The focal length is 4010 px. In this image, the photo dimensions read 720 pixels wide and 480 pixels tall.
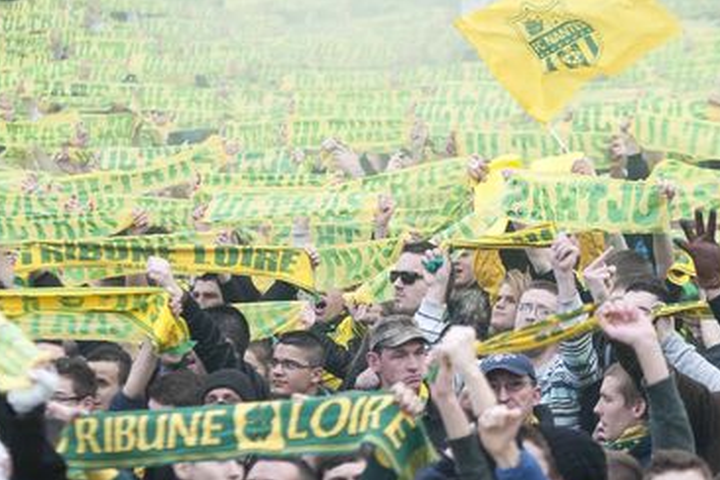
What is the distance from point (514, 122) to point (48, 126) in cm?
405

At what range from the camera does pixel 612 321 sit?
32.6 feet

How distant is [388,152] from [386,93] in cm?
261

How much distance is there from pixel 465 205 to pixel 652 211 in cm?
286

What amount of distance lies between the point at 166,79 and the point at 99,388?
1882 cm

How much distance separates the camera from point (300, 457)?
1003 cm

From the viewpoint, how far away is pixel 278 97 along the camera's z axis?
30747 mm

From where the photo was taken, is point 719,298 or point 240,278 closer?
point 719,298

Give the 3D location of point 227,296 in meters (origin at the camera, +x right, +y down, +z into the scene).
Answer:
(-0.56, 0.24, 16.95)

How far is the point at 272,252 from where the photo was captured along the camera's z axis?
1546 centimetres

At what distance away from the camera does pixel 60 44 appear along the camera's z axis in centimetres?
3443

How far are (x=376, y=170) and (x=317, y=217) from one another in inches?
267

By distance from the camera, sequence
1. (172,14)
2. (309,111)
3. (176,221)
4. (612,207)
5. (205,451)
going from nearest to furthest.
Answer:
(205,451)
(612,207)
(176,221)
(309,111)
(172,14)

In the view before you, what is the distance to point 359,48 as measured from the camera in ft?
124

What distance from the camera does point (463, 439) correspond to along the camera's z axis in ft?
30.8

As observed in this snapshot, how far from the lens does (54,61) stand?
3238 centimetres

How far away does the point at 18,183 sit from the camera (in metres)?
20.8

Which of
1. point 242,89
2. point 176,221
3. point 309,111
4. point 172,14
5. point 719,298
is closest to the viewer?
point 719,298

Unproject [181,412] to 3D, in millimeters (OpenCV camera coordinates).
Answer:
(-436, 422, 9837)

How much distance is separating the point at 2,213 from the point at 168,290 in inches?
195

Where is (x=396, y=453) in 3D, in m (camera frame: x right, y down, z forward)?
(0.09, 0.50, 9.42)

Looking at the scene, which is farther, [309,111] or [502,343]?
[309,111]

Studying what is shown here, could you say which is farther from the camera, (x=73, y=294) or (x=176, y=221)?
(x=176, y=221)
